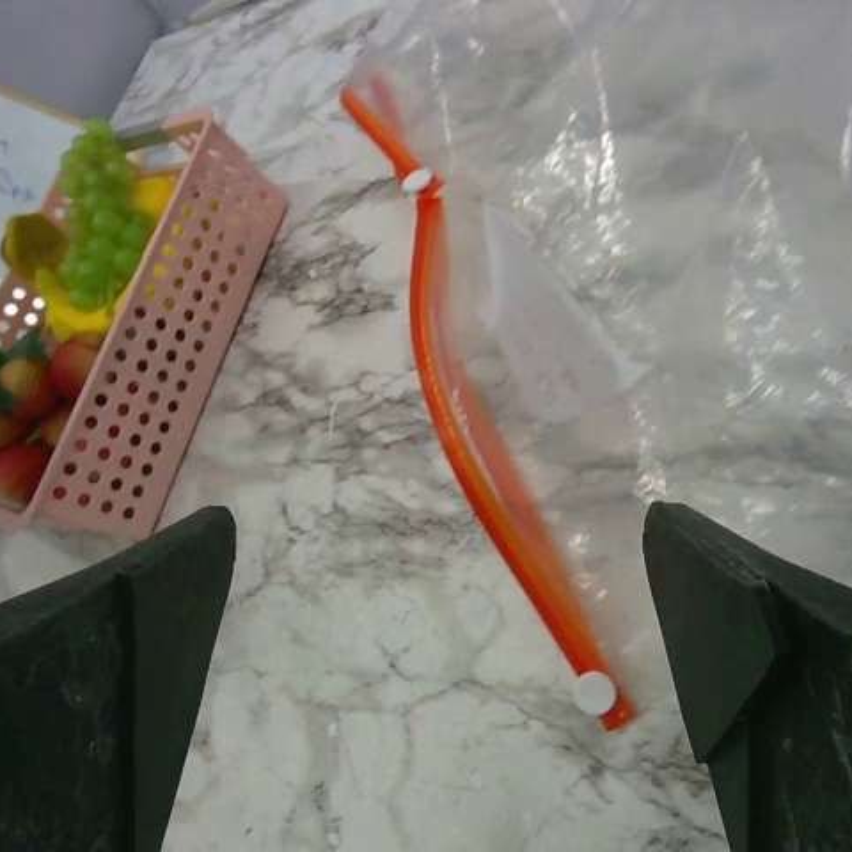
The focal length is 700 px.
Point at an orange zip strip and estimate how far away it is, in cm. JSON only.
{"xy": [499, 497], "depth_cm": 32.9}
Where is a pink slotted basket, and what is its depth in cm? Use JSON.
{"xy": [118, 457], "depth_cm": 43.2}
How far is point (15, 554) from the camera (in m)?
0.55
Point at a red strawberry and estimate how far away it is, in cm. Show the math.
Pixel: (18, 465)
Edge pixels: (4, 495), (29, 444)
Apparent size = √((29 - 4)² + (495 - 444)²) = 57 px
Physical size ≈ 3.5 cm
Depth = focal length × physical size / apparent size = 700 × 3.5 / 57 = 43.0 cm
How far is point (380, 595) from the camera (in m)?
0.35
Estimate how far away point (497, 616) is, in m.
0.31
